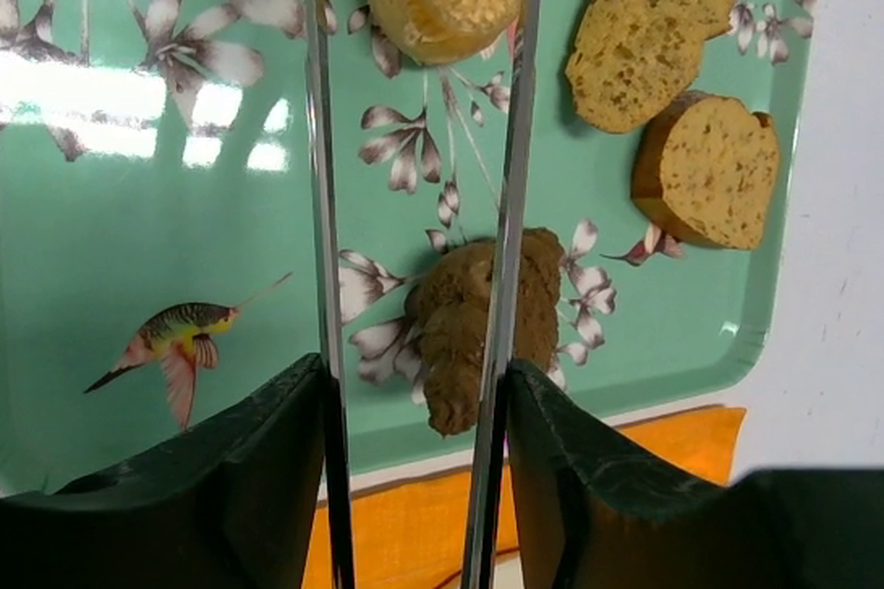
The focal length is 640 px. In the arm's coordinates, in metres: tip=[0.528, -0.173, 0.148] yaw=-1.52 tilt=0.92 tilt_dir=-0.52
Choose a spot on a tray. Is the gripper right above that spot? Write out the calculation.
Tray: at (80, 230)
Going straight down, the gripper lands at: (245, 303)
Error right in the image ≈ -0.056 m
Error up in the image ≈ 0.030 m
Image right, in the arm's axes = (cos(yaw), sin(yaw)) = (cos(-1.52), sin(-1.52)) = (0.051, -0.999)
Image up, in the arm's axes = (-sin(yaw), cos(yaw)) = (0.999, 0.051)
Move = error right · image right + error up · image up = -0.056 · (0.051, -0.999) + 0.030 · (0.999, 0.051) = (0.027, 0.057) m
New position = tip + move = (0.528, -0.173) + (0.027, 0.057) = (0.555, -0.116) m
Length of the move = √(0.027² + 0.057²) = 0.063 m
Lined up (within 0.02 m)? 0.063 ≥ 0.02, so no
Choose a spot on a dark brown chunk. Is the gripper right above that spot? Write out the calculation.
Dark brown chunk: at (468, 317)
Going straight down, the gripper lands at: (245, 303)
Error right in the image ≈ 0.070 m
Error up in the image ≈ -0.006 m
Image right, in the arm's axes = (cos(yaw), sin(yaw)) = (cos(-1.52), sin(-1.52)) = (0.051, -0.999)
Image up, in the arm's axes = (-sin(yaw), cos(yaw)) = (0.999, 0.051)
Move = error right · image right + error up · image up = 0.070 · (0.051, -0.999) + (-0.006) · (0.999, 0.051) = (-0.002, -0.070) m
New position = tip + move = (0.528, -0.173) + (-0.002, -0.070) = (0.526, -0.243) m
Length of the move = √((-0.002)² + (-0.070)²) = 0.070 m
Lined up (within 0.02 m)? 0.070 ≥ 0.02, so no
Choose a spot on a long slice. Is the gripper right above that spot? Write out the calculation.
Long slice: at (651, 18)
Going straight down, the gripper lands at: (245, 303)
Error right in the image ≈ 0.186 m
Error up in the image ≈ 0.126 m
Image right, in the arm's axes = (cos(yaw), sin(yaw)) = (cos(-1.52), sin(-1.52)) = (0.051, -0.999)
Image up, in the arm's axes = (-sin(yaw), cos(yaw)) = (0.999, 0.051)
Move = error right · image right + error up · image up = 0.186 · (0.051, -0.999) + 0.126 · (0.999, 0.051) = (0.135, -0.179) m
New position = tip + move = (0.528, -0.173) + (0.135, -0.179) = (0.663, -0.352) m
Length of the move = √(0.135² + (-0.179)²) = 0.224 m
Lined up (within 0.02 m)? 0.224 ≥ 0.02, so no
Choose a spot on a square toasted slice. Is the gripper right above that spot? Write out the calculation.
Square toasted slice: at (708, 170)
Going straight down, the gripper lands at: (245, 303)
Error right in the image ≈ 0.252 m
Error up in the image ≈ 0.057 m
Image right, in the arm's axes = (cos(yaw), sin(yaw)) = (cos(-1.52), sin(-1.52)) = (0.051, -0.999)
Image up, in the arm's axes = (-sin(yaw), cos(yaw)) = (0.999, 0.051)
Move = error right · image right + error up · image up = 0.252 · (0.051, -0.999) + 0.057 · (0.999, 0.051) = (0.070, -0.249) m
New position = tip + move = (0.528, -0.173) + (0.070, -0.249) = (0.598, -0.422) m
Length of the move = √(0.070² + (-0.249)²) = 0.259 m
Lined up (within 0.02 m)? 0.259 ≥ 0.02, so no
